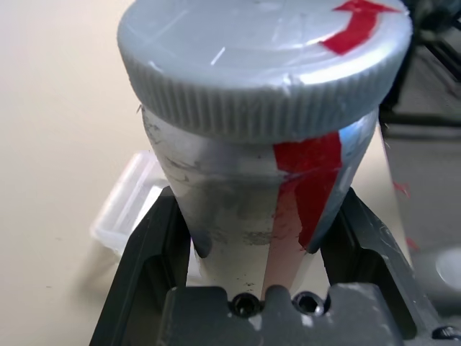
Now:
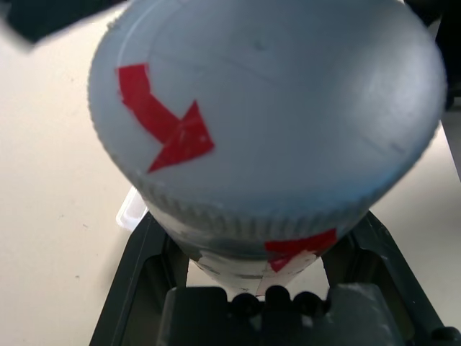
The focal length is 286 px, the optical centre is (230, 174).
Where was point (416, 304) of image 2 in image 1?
on the gripper
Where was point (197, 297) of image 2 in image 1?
on the gripper
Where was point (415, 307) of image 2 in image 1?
on the gripper
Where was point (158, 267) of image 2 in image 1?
on the gripper
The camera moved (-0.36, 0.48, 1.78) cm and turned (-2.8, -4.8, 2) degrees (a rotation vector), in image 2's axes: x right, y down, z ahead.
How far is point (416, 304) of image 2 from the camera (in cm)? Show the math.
Match in image 1: it moves with the camera, so can't triangulate
Depth by eye ≈ 7.0 cm
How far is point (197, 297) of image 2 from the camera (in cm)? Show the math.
Match in image 1: it moves with the camera, so can't triangulate
Depth by eye ≈ 6.3 cm
